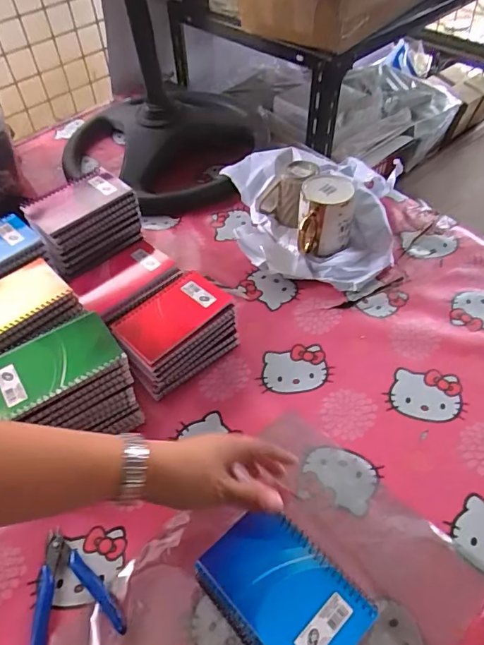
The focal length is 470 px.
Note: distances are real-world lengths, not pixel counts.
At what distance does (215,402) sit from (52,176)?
631 millimetres

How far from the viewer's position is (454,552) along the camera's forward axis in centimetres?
44.7

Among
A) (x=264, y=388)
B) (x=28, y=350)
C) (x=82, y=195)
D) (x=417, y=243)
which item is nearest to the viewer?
(x=28, y=350)

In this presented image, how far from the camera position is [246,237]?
0.683 meters

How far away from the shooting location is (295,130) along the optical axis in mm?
1062

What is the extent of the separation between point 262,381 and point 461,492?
0.247 metres

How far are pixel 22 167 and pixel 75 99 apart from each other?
243 mm

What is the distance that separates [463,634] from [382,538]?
96 millimetres

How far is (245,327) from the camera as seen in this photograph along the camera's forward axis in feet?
2.092

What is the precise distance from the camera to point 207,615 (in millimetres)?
428

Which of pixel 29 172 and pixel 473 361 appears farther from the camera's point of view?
pixel 29 172

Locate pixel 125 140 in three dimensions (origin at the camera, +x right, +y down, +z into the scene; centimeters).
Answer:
(-23.4, -36.4, 93.3)

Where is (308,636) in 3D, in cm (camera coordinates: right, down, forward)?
(5.2, 24.7, 36.5)

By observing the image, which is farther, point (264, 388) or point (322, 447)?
point (264, 388)

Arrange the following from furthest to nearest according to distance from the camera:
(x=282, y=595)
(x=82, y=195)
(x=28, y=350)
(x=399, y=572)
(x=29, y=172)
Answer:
(x=29, y=172)
(x=82, y=195)
(x=28, y=350)
(x=399, y=572)
(x=282, y=595)

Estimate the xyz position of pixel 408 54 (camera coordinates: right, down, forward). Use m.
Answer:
(0.525, -0.842, 1.463)

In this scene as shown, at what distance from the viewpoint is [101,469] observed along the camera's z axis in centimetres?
35.4

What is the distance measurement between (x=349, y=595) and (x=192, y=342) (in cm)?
30.6

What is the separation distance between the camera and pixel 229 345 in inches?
24.04

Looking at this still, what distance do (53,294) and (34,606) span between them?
0.313m

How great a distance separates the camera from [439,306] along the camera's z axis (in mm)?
642

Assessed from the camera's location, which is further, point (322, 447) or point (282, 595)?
point (322, 447)

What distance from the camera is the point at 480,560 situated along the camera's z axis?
1.445ft
